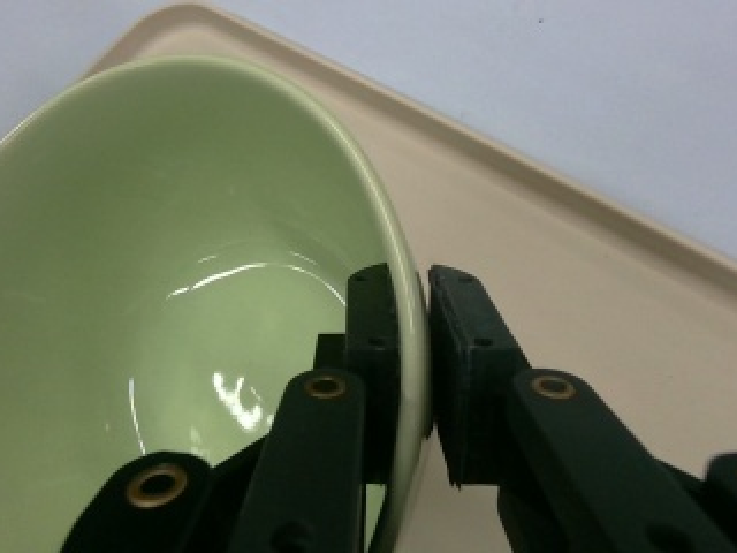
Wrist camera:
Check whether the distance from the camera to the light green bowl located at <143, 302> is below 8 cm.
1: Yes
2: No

2

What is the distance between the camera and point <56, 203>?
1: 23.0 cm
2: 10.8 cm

2

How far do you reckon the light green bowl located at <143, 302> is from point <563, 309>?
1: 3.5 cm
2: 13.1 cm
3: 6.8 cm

2

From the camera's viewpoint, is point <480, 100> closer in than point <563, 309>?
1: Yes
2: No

2

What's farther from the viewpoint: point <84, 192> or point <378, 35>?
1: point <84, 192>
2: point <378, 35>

2

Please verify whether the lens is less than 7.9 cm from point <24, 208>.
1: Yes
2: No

2

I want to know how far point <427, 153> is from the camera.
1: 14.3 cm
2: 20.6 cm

2

